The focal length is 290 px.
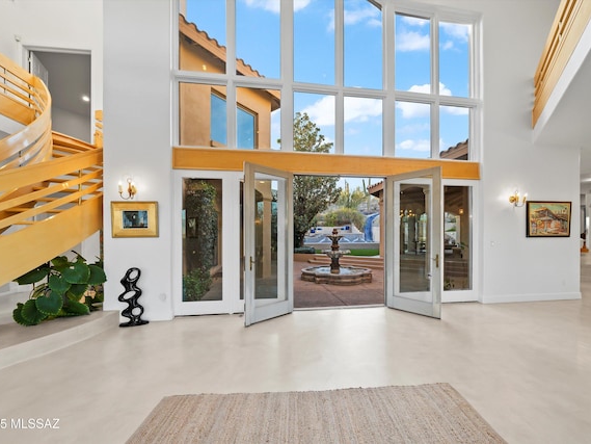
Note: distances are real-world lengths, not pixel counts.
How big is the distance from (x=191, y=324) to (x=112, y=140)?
3.06 m

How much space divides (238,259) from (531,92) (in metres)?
6.49

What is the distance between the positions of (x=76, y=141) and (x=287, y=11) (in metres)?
4.84

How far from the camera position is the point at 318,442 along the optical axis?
6.27 feet

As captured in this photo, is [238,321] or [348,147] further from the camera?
[348,147]

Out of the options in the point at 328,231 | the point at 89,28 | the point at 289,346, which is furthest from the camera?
the point at 328,231

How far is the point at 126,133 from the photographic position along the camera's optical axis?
14.8ft

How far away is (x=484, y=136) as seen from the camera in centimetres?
550

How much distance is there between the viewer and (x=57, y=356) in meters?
3.33

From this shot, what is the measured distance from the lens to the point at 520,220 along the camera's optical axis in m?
5.55

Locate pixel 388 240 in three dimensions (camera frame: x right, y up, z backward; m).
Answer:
(1.72, -0.34, -5.25)

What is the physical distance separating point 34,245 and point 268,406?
3.57 m

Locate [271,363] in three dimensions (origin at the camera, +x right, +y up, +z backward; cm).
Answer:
(-25, -151, -308)

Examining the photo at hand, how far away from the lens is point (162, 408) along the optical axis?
90.2 inches

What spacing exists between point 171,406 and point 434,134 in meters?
5.84

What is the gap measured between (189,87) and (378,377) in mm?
5105

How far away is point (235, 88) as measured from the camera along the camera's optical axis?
5039 mm

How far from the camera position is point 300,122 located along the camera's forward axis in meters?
5.37

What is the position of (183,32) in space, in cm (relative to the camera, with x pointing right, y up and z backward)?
(-191, 323, -495)

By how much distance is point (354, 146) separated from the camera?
5322mm

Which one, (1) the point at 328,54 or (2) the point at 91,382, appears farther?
(1) the point at 328,54

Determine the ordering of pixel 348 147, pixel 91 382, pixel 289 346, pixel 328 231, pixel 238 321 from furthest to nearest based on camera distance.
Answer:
pixel 328 231
pixel 348 147
pixel 238 321
pixel 289 346
pixel 91 382

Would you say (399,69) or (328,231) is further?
(328,231)
